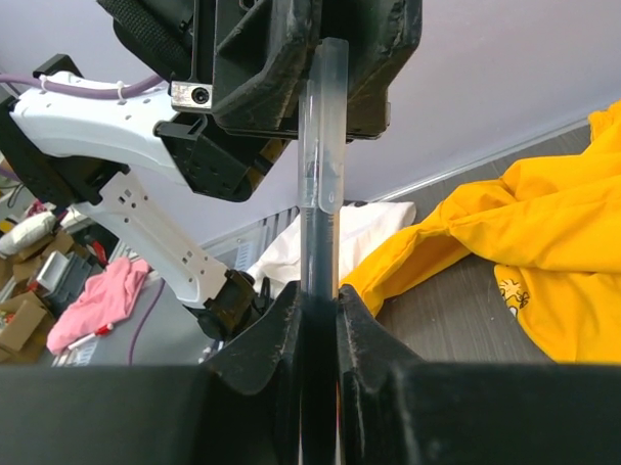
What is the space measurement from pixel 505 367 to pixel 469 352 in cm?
52.0

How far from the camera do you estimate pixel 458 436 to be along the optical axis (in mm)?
30

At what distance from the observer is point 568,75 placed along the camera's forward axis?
69.8 centimetres

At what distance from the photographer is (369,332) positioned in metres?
0.097

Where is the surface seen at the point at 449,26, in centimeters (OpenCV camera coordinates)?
(21.0, -31.1, 65.9)

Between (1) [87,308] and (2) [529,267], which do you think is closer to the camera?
(2) [529,267]

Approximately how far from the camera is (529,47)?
2.205 ft

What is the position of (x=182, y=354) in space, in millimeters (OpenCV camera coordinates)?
(-219, 209, 766)

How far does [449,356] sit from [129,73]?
0.643 meters

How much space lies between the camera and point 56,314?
2935mm

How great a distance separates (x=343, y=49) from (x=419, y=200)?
0.663 metres

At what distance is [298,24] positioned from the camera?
9.8cm

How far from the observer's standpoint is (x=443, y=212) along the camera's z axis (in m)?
0.552

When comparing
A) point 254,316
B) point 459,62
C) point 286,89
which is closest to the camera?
point 286,89

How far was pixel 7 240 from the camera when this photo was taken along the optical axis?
3.257m

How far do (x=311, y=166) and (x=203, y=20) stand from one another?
0.121 metres

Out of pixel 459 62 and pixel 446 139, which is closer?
pixel 459 62

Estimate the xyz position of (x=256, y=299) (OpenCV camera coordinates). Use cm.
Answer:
(-8.0, 10.1, 66.2)

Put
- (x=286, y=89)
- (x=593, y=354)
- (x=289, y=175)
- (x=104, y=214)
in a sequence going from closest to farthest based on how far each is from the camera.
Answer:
(x=286, y=89) < (x=593, y=354) < (x=104, y=214) < (x=289, y=175)

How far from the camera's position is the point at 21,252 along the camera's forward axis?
3.322 meters

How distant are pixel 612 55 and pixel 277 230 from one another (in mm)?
639

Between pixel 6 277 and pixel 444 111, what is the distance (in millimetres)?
3919

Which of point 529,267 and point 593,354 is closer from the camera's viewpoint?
point 593,354
